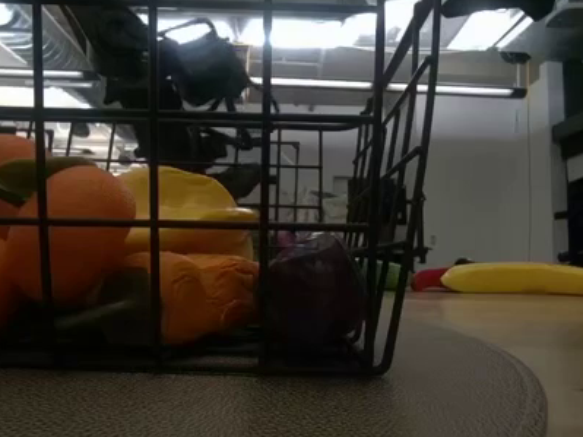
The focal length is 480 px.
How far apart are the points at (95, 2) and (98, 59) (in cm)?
5.3
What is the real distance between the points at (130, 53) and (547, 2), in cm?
37.8
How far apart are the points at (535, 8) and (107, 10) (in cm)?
38.9
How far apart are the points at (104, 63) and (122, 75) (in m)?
0.031
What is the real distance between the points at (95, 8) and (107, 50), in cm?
4.2
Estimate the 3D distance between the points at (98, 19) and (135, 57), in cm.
4.7
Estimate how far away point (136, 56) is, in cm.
47.8
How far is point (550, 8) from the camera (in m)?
0.399
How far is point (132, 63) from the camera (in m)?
0.487
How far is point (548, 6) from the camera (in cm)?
39.6
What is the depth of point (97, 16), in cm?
46.1
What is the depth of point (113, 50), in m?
0.469
